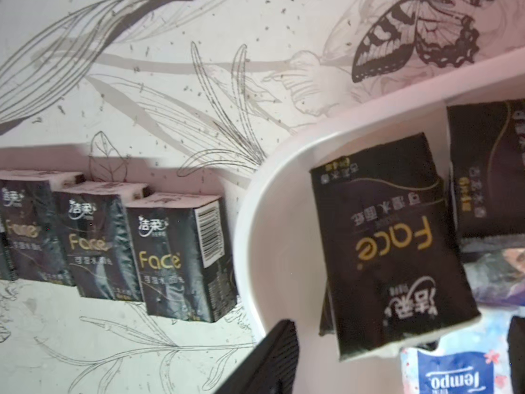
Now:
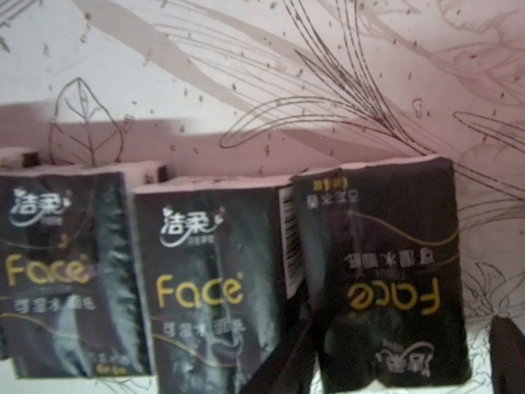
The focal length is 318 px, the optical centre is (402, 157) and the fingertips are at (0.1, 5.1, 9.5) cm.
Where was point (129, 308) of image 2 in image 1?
[128, 266]
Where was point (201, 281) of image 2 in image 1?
[160, 255]
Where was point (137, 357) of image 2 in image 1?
[134, 292]
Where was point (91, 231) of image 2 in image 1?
[107, 225]
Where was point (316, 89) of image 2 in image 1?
[226, 145]
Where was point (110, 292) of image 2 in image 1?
[118, 257]
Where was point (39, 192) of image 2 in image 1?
[81, 202]
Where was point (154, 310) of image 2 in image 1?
[140, 268]
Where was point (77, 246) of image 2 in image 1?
[101, 232]
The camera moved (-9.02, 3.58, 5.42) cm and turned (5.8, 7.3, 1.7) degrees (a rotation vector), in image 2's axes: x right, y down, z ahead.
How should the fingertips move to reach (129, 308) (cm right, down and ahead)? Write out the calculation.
Match in image 1: (128, 266)
Lens distortion: small
Corrected for the turn = (128, 266) rotated by (-5.8, -7.3, -1.7) degrees = (37, 332)
Parallax in x = 37 - 129 = -92 px
Pixels from centre = 37 - 402 = -365 px
Depth = (focal length * move right - pixels from centre * move ahead) / parallax = (318 * (-9.02) - (-365) * 5.42) / (-92) = (-2868.36 - (-1978.3)) / (-92) = -890.06 / (-92) = 9.7 cm
Right of the camera ~ -8.3 cm
Down from the camera ~ 4.3 cm
Offset = (right, down, depth) - fingertips = (-8.3, 4.3, 9.7) - (0.1, 5.1, 9.5) = (-8.4, -0.8, 0.2) cm
Would closing now pinch that exact spot? no
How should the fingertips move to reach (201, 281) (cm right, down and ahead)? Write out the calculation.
Match in image 1: (160, 255)
Lens distortion: small
Corrected for the turn = (160, 255) rotated by (-5.8, -7.3, -1.7) degrees = (80, 315)
Parallax in x = 80 - 201 = -121 px
Pixels from centre = 80 - 402 = -322 px
Depth = (focal length * move right - pixels from centre * move ahead) / parallax = (318 * (-9.02) - (-322) * 5.42) / (-121) = (-2868.36 - (-1745.24)) / (-121) = -1123.12 / (-121) = 9.3 cm
Right of the camera ~ -5.9 cm
Down from the camera ~ 3.4 cm
Offset = (right, down, depth) - fingertips = (-5.9, 3.4, 9.3) - (0.1, 5.1, 9.5) = (-6.0, -1.7, -0.2) cm
Would closing now pinch that exact spot? no
